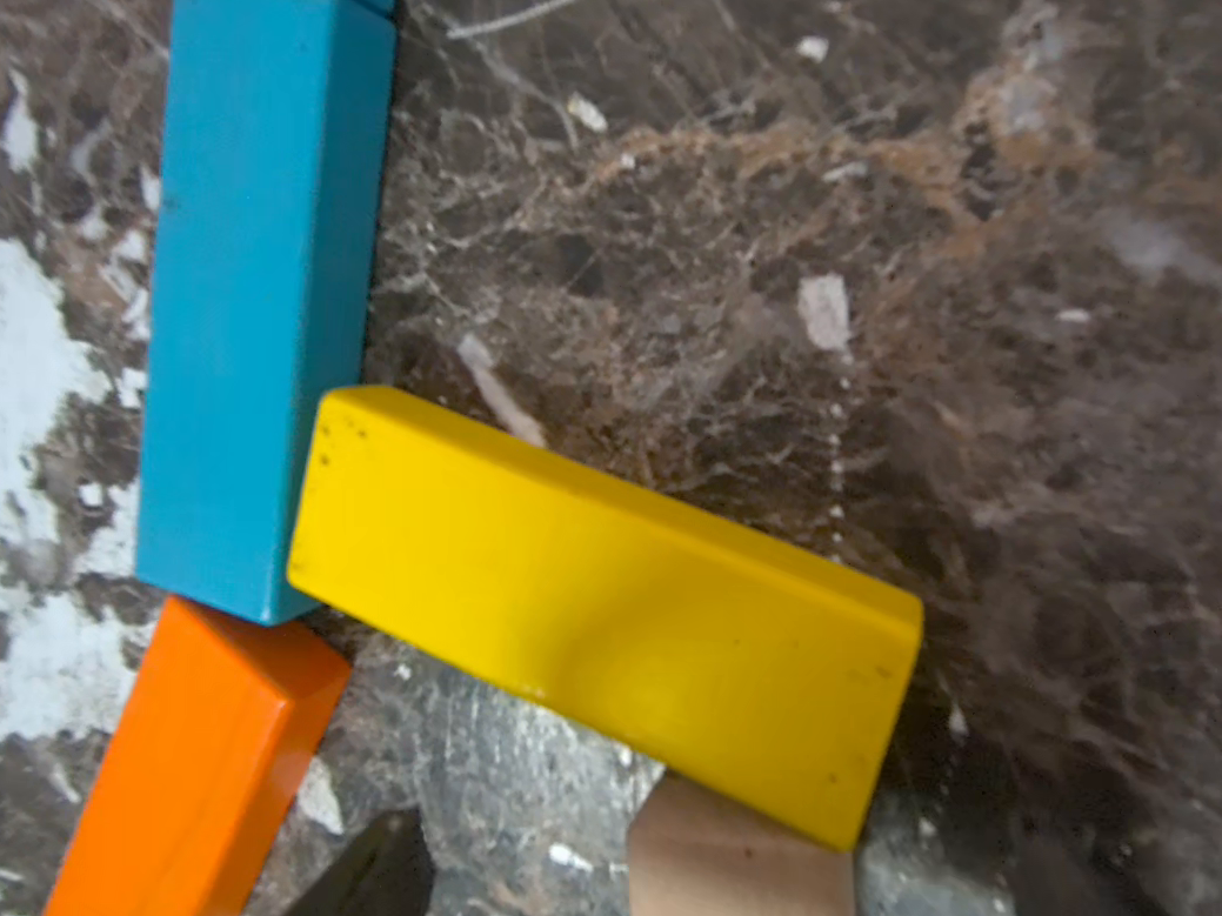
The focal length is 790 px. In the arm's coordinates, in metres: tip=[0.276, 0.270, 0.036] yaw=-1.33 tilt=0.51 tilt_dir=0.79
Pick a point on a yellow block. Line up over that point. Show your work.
Yellow block: pixel (727, 652)
Spot straight below the gripper: (739, 817)
Error right in the image ≈ -0.001 m
Error up in the image ≈ 0.021 m
Image right, in the arm's axes = (cos(yaw), sin(yaw)) = (cos(-1.33), sin(-1.33)) = (0.238, -0.971)
Image up, in the arm's axes = (-sin(yaw), cos(yaw)) = (0.971, 0.238)
Move = error right × image right + error up × image up = -0.001 × (0.238, -0.971) + 0.021 × (0.971, 0.238) = (0.020, 0.006) m
New position = tip + move = (0.276, 0.270) + (0.020, 0.006) = (0.296, 0.276) m
Distance to move = √(0.020² + 0.006²) = 0.021 m
Lined up already (within 0.02 m)? 0.021 ≥ 0.02, so no
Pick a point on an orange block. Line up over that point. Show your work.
Orange block: pixel (233, 701)
Spot straight below the gripper: (739, 817)
Error right in the image ≈ -0.084 m
Error up in the image ≈ 0.005 m
Image right, in the arm's axes = (cos(yaw), sin(yaw)) = (cos(-1.33), sin(-1.33)) = (0.238, -0.971)
Image up, in the arm's axes = (-sin(yaw), cos(yaw)) = (0.971, 0.238)
Move = error right × image right + error up × image up = -0.084 × (0.238, -0.971) + 0.005 × (0.971, 0.238) = (-0.015, 0.083) m
New position = tip + move = (0.276, 0.270) + (-0.015, 0.083) = (0.261, 0.353) m
Distance to move = √((-0.015)² + 0.083²) = 0.084 m
Lined up already (within 0.02 m)? 0.084 ≥ 0.02, so no
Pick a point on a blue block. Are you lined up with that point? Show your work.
Blue block: pixel (280, 78)
Spot straight below the gripper: (739, 817)
Error right in the image ≈ -0.068 m
Error up in the image ≈ 0.094 m
Image right, in the arm's axes = (cos(yaw), sin(yaw)) = (cos(-1.33), sin(-1.33)) = (0.238, -0.971)
Image up, in the arm's axes = (-sin(yaw), cos(yaw)) = (0.971, 0.238)
Move = error right × image right + error up × image up = -0.068 × (0.238, -0.971) + 0.094 × (0.971, 0.238) = (0.075, 0.088) m
New position = tip + move = (0.276, 0.270) + (0.075, 0.088) = (0.351, 0.358) m
Distance to move = √(0.075² + 0.088²) = 0.116 m
Lined up (within 0.02 m)? 0.116 ≥ 0.02, so no
